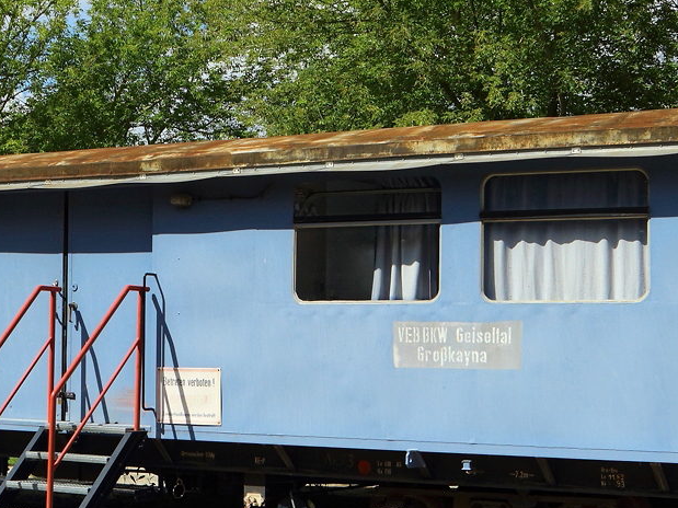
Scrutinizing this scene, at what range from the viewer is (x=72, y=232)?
11.7 meters

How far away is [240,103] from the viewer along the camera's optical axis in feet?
77.2

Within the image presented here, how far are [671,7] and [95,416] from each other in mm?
11314

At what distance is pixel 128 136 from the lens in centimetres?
2292

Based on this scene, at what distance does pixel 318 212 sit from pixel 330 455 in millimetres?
1825

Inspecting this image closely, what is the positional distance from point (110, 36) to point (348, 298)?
1260cm

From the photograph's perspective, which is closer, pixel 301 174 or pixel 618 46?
pixel 301 174

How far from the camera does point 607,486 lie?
949 centimetres

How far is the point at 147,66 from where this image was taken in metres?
22.6

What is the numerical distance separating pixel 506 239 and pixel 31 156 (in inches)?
181

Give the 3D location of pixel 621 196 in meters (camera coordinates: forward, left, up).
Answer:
(9.53, -1.91, 0.39)

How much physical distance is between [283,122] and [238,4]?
6.13 feet

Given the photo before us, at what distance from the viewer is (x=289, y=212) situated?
10585 mm

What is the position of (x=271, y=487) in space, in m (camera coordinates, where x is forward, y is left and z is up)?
(11.02, 0.54, -1.84)

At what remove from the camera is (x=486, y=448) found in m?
9.74

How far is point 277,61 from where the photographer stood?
21.2 meters

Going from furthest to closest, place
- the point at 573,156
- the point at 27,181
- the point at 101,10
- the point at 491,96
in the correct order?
the point at 101,10
the point at 491,96
the point at 27,181
the point at 573,156

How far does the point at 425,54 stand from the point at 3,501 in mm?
9816

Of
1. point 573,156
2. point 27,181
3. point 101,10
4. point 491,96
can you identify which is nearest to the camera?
point 573,156

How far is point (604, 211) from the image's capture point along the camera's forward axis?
31.2 feet

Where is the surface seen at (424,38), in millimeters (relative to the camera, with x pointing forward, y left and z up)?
(18750, -1144, 2895)

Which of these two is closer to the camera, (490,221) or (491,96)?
(490,221)

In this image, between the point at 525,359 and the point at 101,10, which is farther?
the point at 101,10
